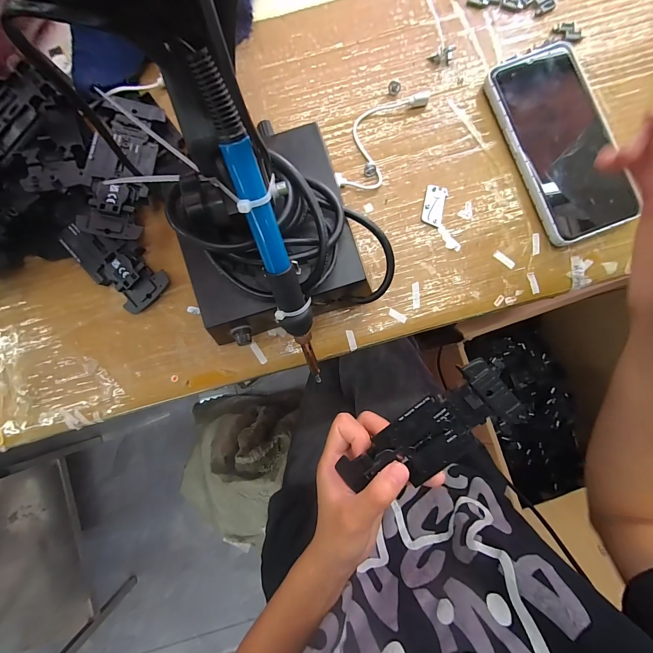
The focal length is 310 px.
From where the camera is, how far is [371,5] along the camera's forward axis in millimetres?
292

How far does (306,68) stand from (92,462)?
1.245 metres

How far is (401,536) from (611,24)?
1.790 feet

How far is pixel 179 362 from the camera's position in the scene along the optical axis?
273 millimetres

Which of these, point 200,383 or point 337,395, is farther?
point 337,395

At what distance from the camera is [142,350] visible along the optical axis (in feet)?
0.893

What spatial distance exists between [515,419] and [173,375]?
3.216 ft

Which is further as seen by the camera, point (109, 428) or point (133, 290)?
point (109, 428)

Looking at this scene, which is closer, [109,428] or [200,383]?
[200,383]

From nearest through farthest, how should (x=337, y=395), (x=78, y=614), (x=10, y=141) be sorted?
(x=10, y=141) → (x=337, y=395) → (x=78, y=614)

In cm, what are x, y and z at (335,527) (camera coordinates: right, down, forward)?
(0.7, 14.2, 21.4)

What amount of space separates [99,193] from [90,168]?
0.99 inches

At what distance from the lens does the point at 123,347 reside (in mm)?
272

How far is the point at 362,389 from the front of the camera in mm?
480

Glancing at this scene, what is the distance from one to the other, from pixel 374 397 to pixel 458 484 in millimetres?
157

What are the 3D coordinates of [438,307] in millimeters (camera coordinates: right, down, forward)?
(98, -16, 268)

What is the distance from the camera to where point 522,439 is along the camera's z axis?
93.1cm

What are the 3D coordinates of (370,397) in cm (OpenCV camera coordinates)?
(6.9, 11.1, 47.5)

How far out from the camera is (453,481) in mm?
387

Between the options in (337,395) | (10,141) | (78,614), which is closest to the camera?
(10,141)

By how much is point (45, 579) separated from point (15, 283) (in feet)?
4.103

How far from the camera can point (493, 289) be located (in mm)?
270

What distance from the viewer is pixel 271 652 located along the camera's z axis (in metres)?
0.247
